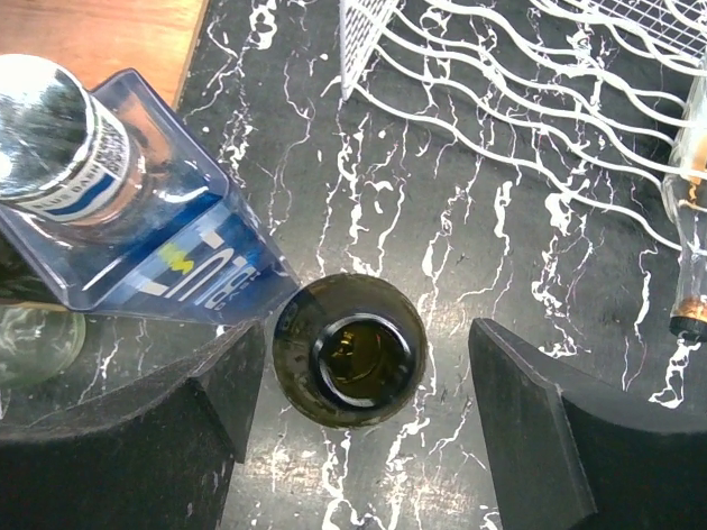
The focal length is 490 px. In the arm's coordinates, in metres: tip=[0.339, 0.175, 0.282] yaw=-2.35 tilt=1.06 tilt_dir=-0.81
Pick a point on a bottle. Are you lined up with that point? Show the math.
Bottle: at (99, 186)
Where the gripper would land if it went straight down: (351, 345)
Gap right in the picture ≈ -0.065 m
Gap up in the picture ≈ 0.032 m
Picture right, in the arm's axes = (cos(yaw), sin(yaw)) = (cos(-2.35), sin(-2.35)) = (-0.703, -0.711)
Picture up, in the arm's axes = (-sin(yaw), cos(yaw)) = (0.711, -0.703)
Move = gap right * picture right + gap up * picture up = -0.065 * (-0.703, -0.711) + 0.032 * (0.711, -0.703) = (0.068, 0.024) m
New position = tip + move = (0.339, 0.175) + (0.068, 0.024) = (0.407, 0.199) m
Length of the move = sqrt(0.068^2 + 0.024^2) = 0.072 m
Lined up (within 0.02 m)? 0.072 >= 0.02, so no
